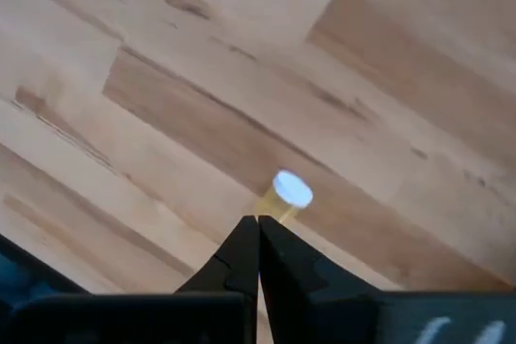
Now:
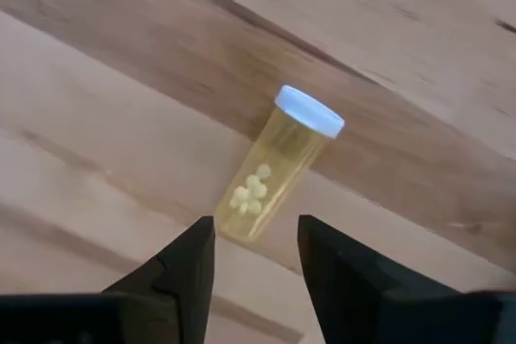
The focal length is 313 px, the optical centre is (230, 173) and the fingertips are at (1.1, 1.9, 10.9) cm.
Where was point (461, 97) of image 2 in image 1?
[392, 189]
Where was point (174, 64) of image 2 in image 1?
[217, 148]
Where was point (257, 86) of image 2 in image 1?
[266, 167]
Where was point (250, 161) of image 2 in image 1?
[258, 208]
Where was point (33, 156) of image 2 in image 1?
[127, 186]
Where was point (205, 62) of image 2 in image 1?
[235, 149]
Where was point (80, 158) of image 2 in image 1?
[154, 192]
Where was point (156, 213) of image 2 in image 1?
[195, 231]
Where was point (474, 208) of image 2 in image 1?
[404, 259]
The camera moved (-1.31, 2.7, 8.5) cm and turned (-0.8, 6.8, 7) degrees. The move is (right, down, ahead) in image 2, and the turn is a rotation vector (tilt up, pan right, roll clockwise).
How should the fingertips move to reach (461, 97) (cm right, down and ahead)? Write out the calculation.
Match in image 1: (392, 189)
Lens distortion: small
Corrected for the turn = (392, 189) rotated by (0.8, -6.8, -7) degrees = (348, 167)
Disparity in x = 348 - 461 = -113 px
Pixels from centre = 348 - 230 = 118 px
Depth = (focal length × move right - pixels from centre × move ahead) / disparity = (313 × (-1.31) - 118 × 8.5) / (-113) = (-410.03 - 1003) / (-113) = -1413.03 / (-113) = 12.5 cm
Right of the camera = (x - centre x) × depth / focal length = (461 - 230) × 12.5 / 313 = 9.2 cm
Down from the camera = (y - centre y) × depth / focal length = (97 - 173) × 12.5 / 313 = -3.0 cm
Offset = (right, down, depth) - fingertips = (9.2, -3.0, 12.5) - (1.1, 1.9, 10.9) = (8.1, -4.9, 1.6) cm
Between the fingers? no
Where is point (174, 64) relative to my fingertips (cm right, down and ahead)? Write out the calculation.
Match in image 1: (217, 148)
Lens distortion: small
Corrected for the turn = (217, 148) rotated by (0.8, -6.8, -7) degrees = (176, 147)
Disparity in y = 147 - 64 = 83 px
Pixels from centre = 147 - 173 = -26 px
Depth = (focal length × move down - pixels from centre × move ahead) / disparity = (313 × 2.7 - (-26) × 8.5) / 83 = (845.1 - (-221)) / 83 = 1066.1 / 83 = 12.8 cm
Right of the camera = (x - centre x) × depth / focal length = (174 - 230) × 12.8 / 313 = -2.3 cm
Down from the camera = (y - centre y) × depth / focal length = (64 - 173) × 12.8 / 313 = -4.5 cm
Offset = (right, down, depth) - fingertips = (-2.3, -4.5, 12.8) - (1.1, 1.9, 10.9) = (-3.4, -6.4, 1.9) cm
Between the fingers? no
